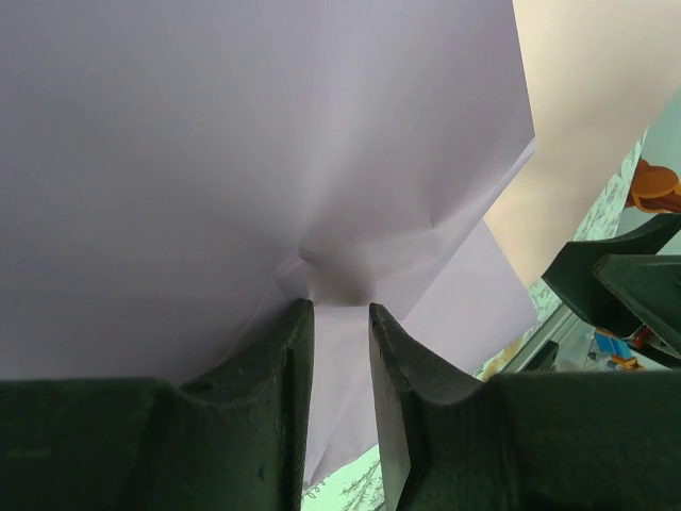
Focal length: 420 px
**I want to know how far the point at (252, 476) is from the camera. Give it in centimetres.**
Estimated at 6.1 centimetres.

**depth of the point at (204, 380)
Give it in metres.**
I'd say 0.081 metres.

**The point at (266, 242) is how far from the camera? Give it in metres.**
Somewhere near 0.131 metres.

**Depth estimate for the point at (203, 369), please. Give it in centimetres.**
13.6 centimetres or so.

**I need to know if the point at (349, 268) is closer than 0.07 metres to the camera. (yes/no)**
no

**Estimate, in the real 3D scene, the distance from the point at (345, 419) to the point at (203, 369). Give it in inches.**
3.6 inches or so.

